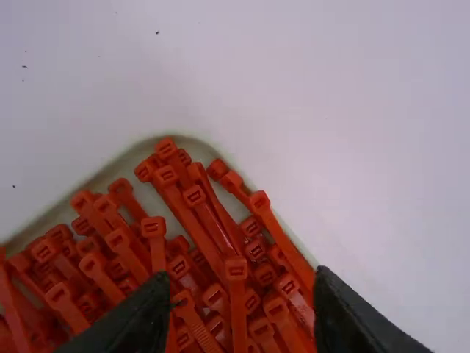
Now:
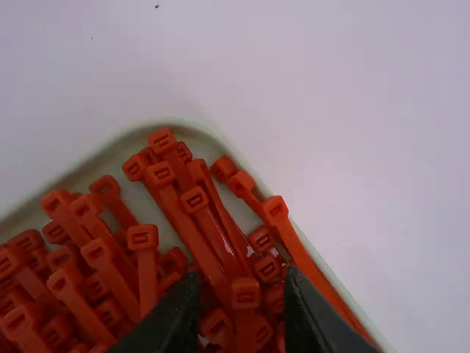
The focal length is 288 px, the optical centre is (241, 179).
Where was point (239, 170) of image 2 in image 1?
[229, 170]
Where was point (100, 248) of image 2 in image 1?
[120, 237]
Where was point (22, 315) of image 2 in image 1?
[61, 290]
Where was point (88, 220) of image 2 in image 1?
[109, 214]
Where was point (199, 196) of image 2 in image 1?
[197, 193]
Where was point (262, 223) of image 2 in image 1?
[250, 213]
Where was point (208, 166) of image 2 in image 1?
[205, 167]
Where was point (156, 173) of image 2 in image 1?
[162, 175]
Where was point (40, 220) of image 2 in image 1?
[68, 216]
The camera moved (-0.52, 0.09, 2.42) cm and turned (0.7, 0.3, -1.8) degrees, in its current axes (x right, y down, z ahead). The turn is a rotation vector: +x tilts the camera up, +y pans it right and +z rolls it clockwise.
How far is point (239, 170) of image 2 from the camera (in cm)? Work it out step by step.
In image 1: (229, 170)
Lens distortion: small
Corrected for the turn = (229, 170) rotated by (-0.7, -0.3, 1.8) degrees = (228, 173)
Shift in x = 228 - 239 = -11 px
Pixels from centre = 228 - 241 = -13 px
Depth = (focal length * move right - pixels from centre * move ahead) / shift = (288 * (-0.52) - (-13) * 2.42) / (-11) = (-149.76 - (-31.46)) / (-11) = -118.3 / (-11) = 10.8 cm
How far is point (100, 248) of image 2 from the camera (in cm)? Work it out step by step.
In image 1: (120, 237)
Lens distortion: small
Corrected for the turn = (120, 237) rotated by (-0.7, -0.3, 1.8) degrees = (116, 237)
Shift in x = 116 - 100 = 16 px
Pixels from centre = 116 - 241 = -125 px
Depth = (focal length * move right - pixels from centre * move ahead) / shift = (288 * (-0.52) - (-125) * 2.42) / 16 = (-149.76 - (-302.5)) / 16 = 152.74 / 16 = 9.5 cm
